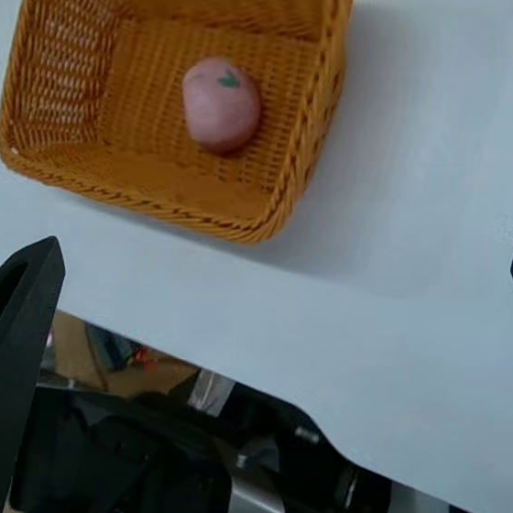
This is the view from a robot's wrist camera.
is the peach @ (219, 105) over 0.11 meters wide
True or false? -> False.
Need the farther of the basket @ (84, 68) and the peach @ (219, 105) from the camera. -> basket
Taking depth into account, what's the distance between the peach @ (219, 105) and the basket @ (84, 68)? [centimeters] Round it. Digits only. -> 13
